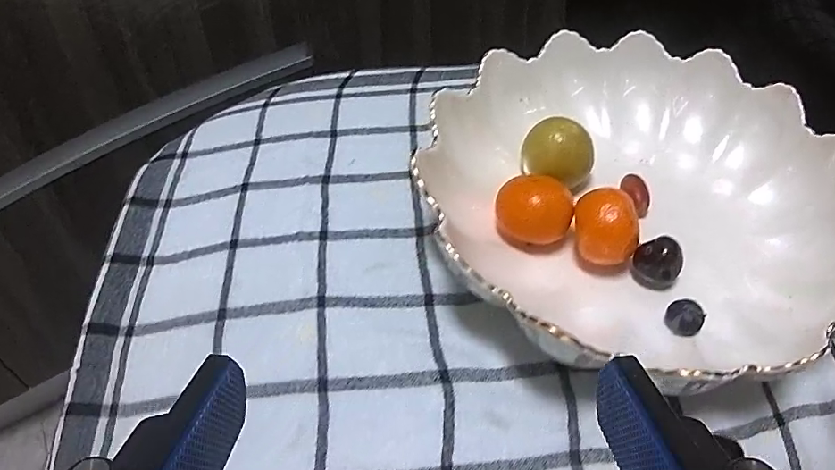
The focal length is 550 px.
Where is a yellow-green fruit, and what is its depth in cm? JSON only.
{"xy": [558, 148], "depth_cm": 33.2}
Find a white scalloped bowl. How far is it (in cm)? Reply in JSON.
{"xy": [762, 205], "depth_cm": 32.9}
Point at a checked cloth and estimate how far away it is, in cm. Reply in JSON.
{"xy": [275, 241], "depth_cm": 34.2}
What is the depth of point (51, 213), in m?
0.56
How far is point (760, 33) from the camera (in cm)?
52.4
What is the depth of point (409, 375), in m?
0.28
